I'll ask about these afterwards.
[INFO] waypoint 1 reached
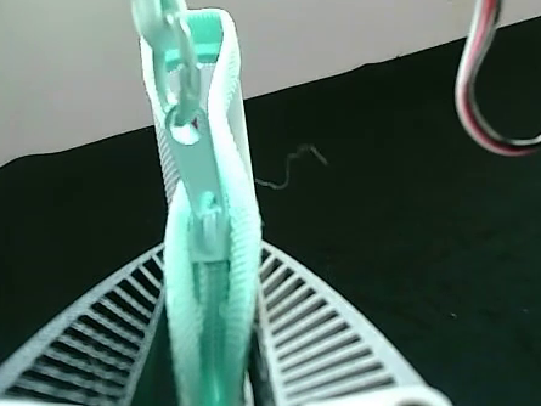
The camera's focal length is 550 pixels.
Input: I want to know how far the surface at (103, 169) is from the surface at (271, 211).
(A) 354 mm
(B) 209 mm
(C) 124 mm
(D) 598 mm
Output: B
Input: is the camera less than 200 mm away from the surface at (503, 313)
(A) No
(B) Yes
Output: A
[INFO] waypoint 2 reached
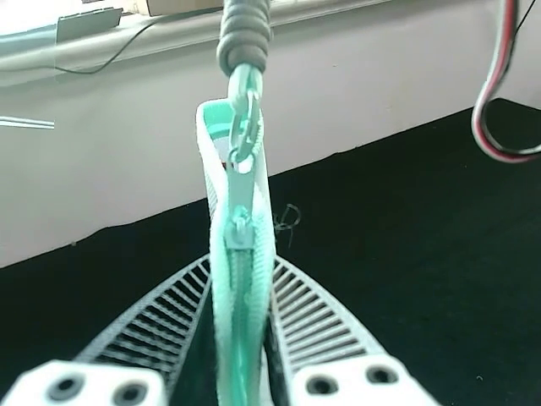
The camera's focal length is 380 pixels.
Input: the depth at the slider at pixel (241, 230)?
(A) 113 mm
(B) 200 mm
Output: A
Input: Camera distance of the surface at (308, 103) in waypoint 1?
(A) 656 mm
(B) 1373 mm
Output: A
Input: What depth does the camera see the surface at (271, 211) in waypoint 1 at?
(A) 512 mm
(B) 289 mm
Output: A
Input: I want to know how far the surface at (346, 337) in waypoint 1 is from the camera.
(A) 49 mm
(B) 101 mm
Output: B
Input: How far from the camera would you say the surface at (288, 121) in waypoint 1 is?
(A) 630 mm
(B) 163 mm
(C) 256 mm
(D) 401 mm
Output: A
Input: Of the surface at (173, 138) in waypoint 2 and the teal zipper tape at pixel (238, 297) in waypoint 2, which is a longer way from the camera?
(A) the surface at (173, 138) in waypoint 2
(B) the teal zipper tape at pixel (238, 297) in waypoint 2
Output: A
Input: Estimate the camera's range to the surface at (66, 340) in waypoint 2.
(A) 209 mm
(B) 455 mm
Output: B
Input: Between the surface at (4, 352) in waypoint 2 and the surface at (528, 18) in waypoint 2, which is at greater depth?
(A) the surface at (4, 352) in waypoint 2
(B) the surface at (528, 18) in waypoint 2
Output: B
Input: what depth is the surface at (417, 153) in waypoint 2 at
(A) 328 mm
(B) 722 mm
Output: B
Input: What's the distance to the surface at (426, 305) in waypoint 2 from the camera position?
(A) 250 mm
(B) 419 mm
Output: B
